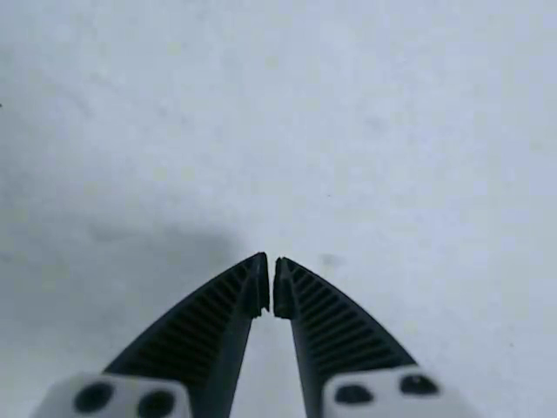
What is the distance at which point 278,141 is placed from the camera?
14.5 cm

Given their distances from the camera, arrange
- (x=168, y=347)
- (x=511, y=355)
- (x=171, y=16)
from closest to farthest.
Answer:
(x=168, y=347) → (x=171, y=16) → (x=511, y=355)

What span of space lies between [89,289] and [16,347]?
3.8 cm

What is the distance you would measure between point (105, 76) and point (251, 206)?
0.222 feet

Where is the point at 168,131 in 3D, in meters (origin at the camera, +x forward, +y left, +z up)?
(0.141, 0.038, 0.025)

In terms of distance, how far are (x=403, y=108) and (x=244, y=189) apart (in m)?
0.067

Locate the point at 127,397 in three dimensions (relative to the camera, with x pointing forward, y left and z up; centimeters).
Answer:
(7.3, 2.7, -3.6)

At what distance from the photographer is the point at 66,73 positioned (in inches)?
5.24

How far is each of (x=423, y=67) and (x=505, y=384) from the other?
154 mm

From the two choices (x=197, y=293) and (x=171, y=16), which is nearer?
(x=197, y=293)

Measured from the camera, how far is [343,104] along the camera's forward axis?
145 mm

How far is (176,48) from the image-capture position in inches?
5.34

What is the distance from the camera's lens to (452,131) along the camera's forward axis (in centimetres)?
15.3

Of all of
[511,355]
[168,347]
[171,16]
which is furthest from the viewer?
[511,355]

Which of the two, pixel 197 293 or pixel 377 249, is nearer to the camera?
pixel 197 293

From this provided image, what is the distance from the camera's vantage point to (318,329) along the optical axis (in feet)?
0.311

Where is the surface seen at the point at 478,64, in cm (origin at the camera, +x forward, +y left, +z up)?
(14.9, -7.7, 5.2)

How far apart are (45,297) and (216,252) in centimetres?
6.6

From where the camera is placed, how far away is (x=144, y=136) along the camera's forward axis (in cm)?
14.1

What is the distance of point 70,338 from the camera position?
15.6 centimetres

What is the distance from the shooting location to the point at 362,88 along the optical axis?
5.71 inches

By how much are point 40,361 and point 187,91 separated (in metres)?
0.121

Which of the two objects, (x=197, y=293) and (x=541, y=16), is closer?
(x=197, y=293)
